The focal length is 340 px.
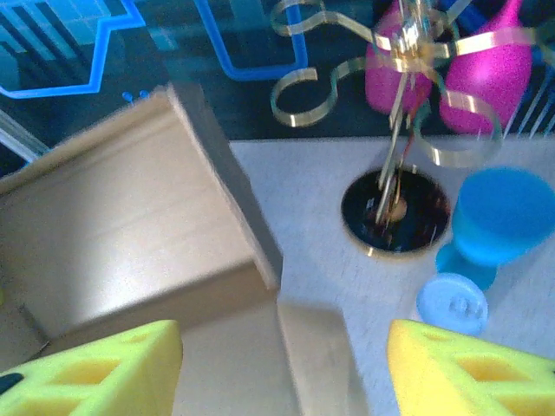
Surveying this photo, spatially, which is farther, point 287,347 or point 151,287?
point 151,287

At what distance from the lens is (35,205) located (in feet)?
1.04

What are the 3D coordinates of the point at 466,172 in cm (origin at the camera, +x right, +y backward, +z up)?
(29.1, -52.1, 6.0)

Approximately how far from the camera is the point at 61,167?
0.987 feet

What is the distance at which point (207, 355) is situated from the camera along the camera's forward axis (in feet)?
0.84

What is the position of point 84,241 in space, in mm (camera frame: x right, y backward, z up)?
(-184, -320, -28)

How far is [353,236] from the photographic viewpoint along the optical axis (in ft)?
1.62

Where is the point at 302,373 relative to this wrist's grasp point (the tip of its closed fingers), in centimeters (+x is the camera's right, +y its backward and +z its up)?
(1.4, -13.0, -7.3)

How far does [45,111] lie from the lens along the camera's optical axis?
0.68 meters

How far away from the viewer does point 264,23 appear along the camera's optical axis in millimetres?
443

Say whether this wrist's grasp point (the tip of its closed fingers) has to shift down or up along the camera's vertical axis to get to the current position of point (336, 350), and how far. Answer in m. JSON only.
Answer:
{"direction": "down", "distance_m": 0.058}

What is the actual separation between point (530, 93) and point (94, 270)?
1.940ft

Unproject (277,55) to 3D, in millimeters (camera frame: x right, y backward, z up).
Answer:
(-1, -481, 223)

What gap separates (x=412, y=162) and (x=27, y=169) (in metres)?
0.51

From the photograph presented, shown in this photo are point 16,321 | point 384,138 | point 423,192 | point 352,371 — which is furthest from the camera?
point 384,138

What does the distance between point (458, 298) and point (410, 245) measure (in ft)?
0.33

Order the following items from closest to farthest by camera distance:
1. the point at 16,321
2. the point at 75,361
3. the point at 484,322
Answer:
the point at 75,361
the point at 16,321
the point at 484,322

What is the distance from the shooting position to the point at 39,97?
2.119 feet

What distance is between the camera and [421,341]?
0.07 meters

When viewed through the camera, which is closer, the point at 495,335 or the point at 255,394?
the point at 255,394

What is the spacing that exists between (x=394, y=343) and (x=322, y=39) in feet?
1.47

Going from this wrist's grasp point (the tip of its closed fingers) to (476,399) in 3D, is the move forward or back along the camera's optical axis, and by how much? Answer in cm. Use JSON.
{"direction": "back", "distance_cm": 3.8}

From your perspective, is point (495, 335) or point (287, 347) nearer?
point (287, 347)

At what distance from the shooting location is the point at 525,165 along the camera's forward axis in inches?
19.99

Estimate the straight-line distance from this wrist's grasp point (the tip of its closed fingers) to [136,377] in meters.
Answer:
0.04

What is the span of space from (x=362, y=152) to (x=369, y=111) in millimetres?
71

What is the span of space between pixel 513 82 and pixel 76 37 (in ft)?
1.94
